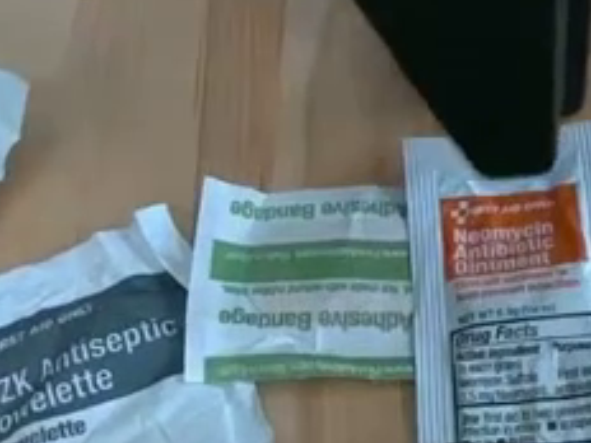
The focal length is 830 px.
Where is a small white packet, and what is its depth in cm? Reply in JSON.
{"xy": [304, 291], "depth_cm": 12.2}
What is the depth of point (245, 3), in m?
0.15
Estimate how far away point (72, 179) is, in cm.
13.8
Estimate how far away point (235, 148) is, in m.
0.14
